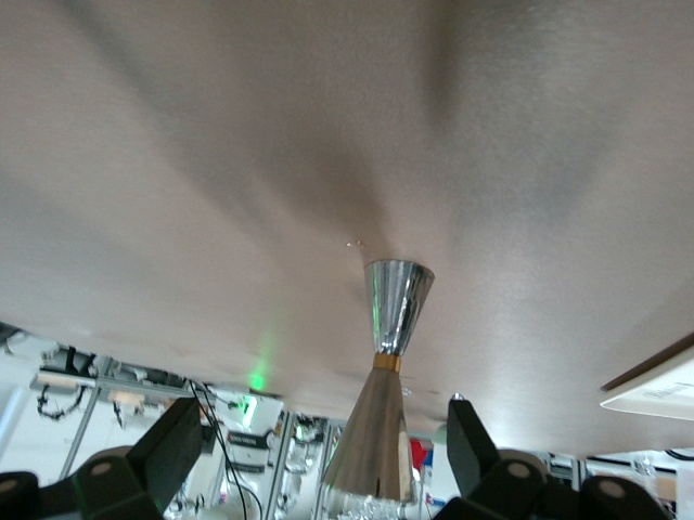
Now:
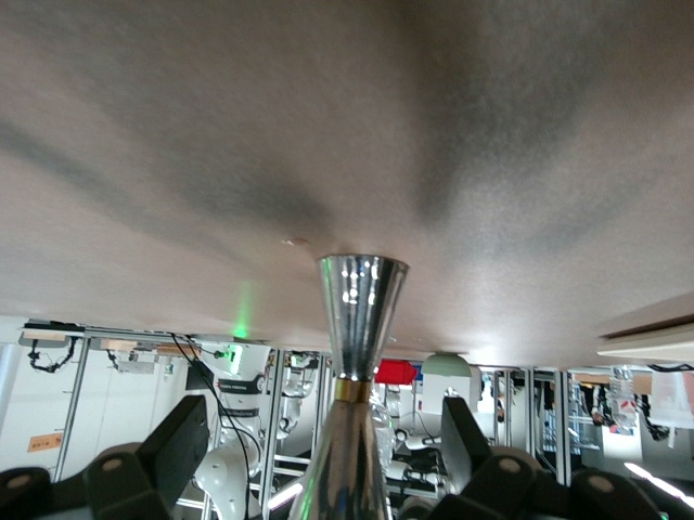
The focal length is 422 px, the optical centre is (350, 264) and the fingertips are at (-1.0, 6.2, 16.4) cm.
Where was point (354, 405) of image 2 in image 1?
[389, 373]
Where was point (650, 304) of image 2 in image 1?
[642, 321]
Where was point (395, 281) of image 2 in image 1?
[424, 284]
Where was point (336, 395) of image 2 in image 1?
[374, 364]
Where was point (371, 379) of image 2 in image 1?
[401, 356]
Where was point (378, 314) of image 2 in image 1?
[410, 309]
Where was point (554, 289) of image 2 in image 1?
[557, 305]
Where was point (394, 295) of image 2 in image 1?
[423, 296]
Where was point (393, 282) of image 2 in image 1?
[423, 284]
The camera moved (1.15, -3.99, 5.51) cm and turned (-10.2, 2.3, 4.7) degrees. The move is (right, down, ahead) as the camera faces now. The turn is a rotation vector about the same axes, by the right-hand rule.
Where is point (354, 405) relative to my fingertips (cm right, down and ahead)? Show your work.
Same point in image 1: (389, 373)
Lens distortion: small
Corrected for the turn = (389, 373) rotated by (10.2, -2.3, -4.7) degrees = (377, 293)
Shift in y = 293 - 405 = -112 px
Pixels from centre = 293 - 264 = 29 px
Depth = (focal length · move down - pixels from centre · move ahead) / shift = (422 · (-3.99) - 29 · 5.51) / (-112) = (-1683.78 - 159.79) / (-112) = -1843.57 / (-112) = 16.5 cm
Right of the camera = (x - centre x) · depth / focal length = (354 - 350) · 16.5 / 422 = 0.2 cm
Down from the camera = (y - centre y) · depth / focal length = (405 - 264) · 16.5 / 422 = 5.5 cm
Offset = (right, down, depth) - fingertips = (0.2, 5.5, 16.5) - (-1.0, 6.2, 16.4) = (1.2, -0.7, 0.1) cm
Between the fingers? yes
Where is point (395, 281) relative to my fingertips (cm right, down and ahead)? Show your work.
Same point in image 1: (424, 284)
Lens distortion: small
Corrected for the turn = (424, 284) rotated by (10.2, -2.3, -4.7) degrees = (405, 203)
Shift in y = 203 - 281 = -78 px
Pixels from centre = 203 - 264 = -61 px
Depth = (focal length · move down - pixels from centre · move ahead) / shift = (422 · (-3.99) - (-61) · 5.51) / (-78) = (-1683.78 - (-336.11)) / (-78) = -1347.67 / (-78) = 17.3 cm
Right of the camera = (x - centre x) · depth / focal length = (395 - 350) · 17.3 / 422 = 1.8 cm
Down from the camera = (y - centre y) · depth / focal length = (281 - 264) · 17.3 / 422 = 0.7 cm
Offset = (right, down, depth) - fingertips = (1.8, 0.7, 17.3) - (-1.0, 6.2, 16.4) = (2.8, -5.5, 0.9) cm
Between the fingers? no
